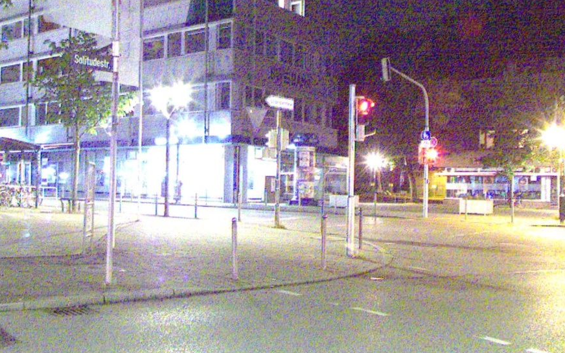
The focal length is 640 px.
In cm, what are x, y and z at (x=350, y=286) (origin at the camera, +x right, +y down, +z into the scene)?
(89, 145, 906)

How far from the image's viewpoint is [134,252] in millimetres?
11294

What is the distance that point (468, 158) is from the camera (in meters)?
56.4

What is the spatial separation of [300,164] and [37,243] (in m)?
27.6

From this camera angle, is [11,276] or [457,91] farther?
[457,91]

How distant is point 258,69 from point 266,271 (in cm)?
3140

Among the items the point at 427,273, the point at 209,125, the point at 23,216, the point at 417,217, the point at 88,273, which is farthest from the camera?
the point at 209,125

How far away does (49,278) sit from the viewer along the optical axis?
8.03 m

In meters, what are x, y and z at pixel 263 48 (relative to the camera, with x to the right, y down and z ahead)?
(-1.40, -8.19, 42.73)

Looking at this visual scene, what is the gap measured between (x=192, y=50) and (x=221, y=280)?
3200cm

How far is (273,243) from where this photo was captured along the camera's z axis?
45.4 ft

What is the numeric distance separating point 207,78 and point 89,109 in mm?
18453

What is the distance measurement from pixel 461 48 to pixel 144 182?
46.0 meters

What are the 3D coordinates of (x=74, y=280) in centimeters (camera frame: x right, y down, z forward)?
(-270, 130, 797)

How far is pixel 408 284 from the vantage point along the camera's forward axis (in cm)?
969

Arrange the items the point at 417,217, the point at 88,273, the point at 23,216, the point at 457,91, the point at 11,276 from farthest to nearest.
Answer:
the point at 457,91 > the point at 417,217 > the point at 23,216 > the point at 88,273 > the point at 11,276

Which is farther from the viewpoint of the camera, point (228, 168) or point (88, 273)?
point (228, 168)

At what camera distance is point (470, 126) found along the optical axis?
4883 cm

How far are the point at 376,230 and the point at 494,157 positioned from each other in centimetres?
3022

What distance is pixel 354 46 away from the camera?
74958 mm

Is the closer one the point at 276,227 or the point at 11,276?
the point at 11,276

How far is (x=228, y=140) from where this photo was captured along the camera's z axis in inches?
1579

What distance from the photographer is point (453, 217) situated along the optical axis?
2650 centimetres
